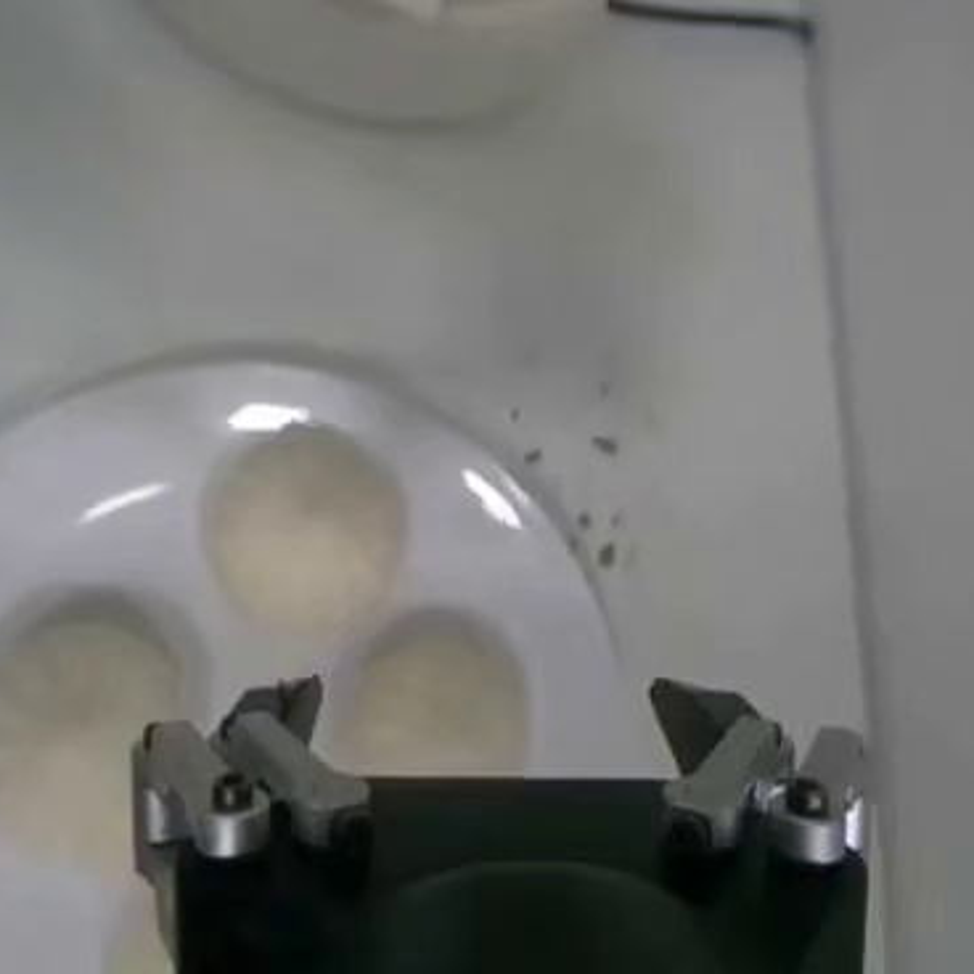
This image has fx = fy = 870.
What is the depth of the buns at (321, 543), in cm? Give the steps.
True size ≈ 8.7 cm
Edge pixels: (220, 469), (387, 591)
Apparent size = sqrt((387 - 220)^2 + (591 - 469)^2) = 207 px
Depth = focal length * true size / apparent size = 870 * 8.7 / 207 = 36.6 cm
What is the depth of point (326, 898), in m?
0.132
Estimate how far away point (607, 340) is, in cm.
43.4
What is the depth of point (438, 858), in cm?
14.3
